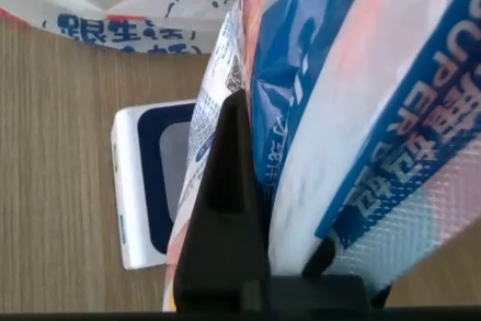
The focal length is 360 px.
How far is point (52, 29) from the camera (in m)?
0.26
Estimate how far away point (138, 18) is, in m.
0.21
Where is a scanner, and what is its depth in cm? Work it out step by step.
Pixel: (146, 187)
Opposite edges: (132, 270), (154, 104)
Span in the image = sqrt((154 - 132)**2 + (270 - 104)**2) = 167 px
True span ~ 9.4 cm
Depth = focal length * true span / span in the image = 360 * 9.4 / 167 = 20.3 cm
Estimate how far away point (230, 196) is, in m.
0.08
